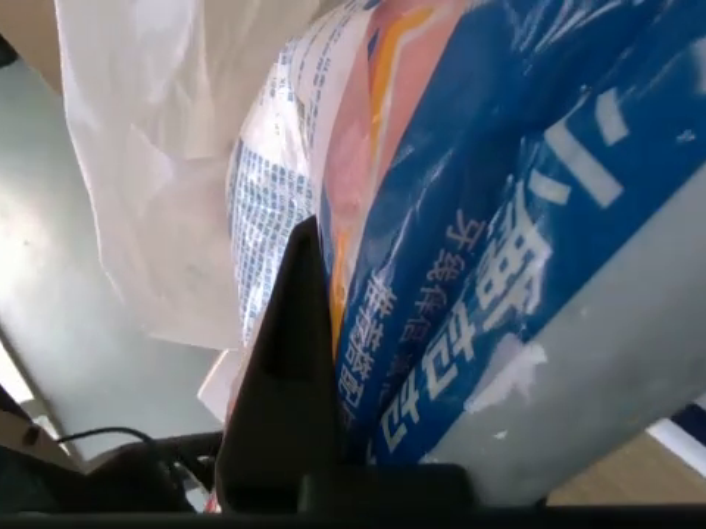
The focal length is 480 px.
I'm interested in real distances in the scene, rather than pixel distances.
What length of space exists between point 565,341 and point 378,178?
0.108ft

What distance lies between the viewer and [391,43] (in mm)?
70

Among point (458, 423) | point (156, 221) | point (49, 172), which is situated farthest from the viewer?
point (49, 172)

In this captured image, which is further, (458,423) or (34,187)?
(34,187)

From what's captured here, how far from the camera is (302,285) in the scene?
93 mm

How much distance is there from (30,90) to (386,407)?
1980mm

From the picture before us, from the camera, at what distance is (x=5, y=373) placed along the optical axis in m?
1.64

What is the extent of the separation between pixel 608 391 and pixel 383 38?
0.183ft

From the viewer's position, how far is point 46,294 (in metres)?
1.59

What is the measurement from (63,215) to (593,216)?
180.2cm

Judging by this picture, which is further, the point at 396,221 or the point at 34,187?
the point at 34,187

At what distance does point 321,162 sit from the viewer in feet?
0.29

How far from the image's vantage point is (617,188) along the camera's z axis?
1.88 inches

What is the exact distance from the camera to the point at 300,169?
0.11 m

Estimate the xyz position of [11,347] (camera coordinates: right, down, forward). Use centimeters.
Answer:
(-128.2, 31.3, 167.8)

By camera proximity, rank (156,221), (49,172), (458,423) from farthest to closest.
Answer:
1. (49,172)
2. (156,221)
3. (458,423)

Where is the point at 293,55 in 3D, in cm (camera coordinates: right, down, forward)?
(-1.4, -5.0, 11.2)

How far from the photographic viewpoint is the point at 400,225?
0.07 meters

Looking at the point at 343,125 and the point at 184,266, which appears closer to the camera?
the point at 343,125

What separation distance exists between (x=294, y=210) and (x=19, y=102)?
6.456 feet

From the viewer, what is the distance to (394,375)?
0.245ft

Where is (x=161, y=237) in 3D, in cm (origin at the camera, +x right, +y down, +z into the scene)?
(-9.0, -1.3, 21.7)

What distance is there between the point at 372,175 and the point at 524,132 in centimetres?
2.4
